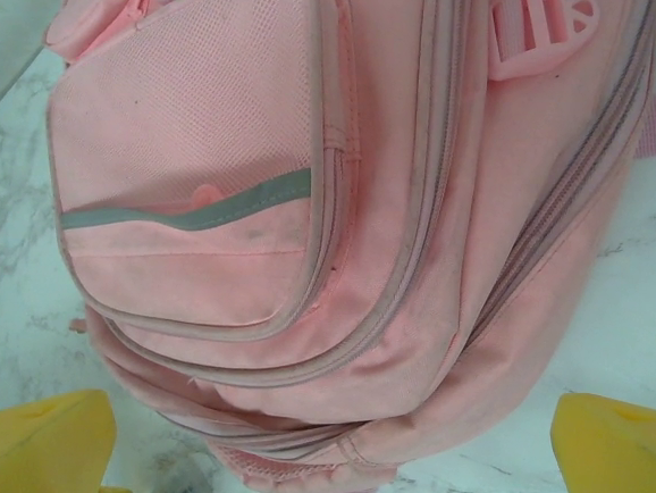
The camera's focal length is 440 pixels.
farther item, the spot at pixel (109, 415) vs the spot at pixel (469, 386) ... the spot at pixel (469, 386)
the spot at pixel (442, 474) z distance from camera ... 24.0 centimetres
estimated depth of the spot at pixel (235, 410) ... 24.6 centimetres
